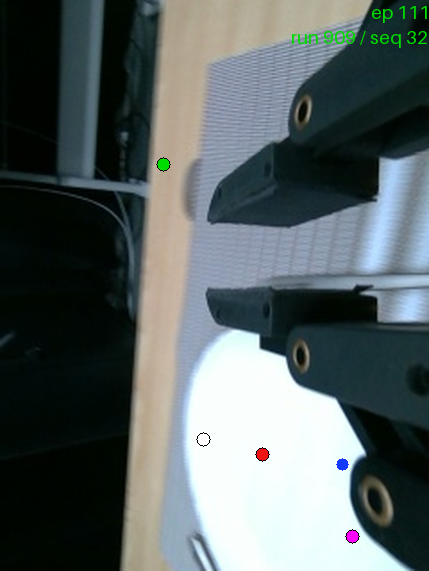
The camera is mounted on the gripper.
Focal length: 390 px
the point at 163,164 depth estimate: 33.6 centimeters
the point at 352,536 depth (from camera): 19.4 centimeters
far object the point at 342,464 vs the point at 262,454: the point at 262,454
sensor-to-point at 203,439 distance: 28.3 centimeters
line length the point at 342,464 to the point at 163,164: 26.4 centimeters
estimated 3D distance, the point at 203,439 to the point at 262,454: 5.5 centimeters
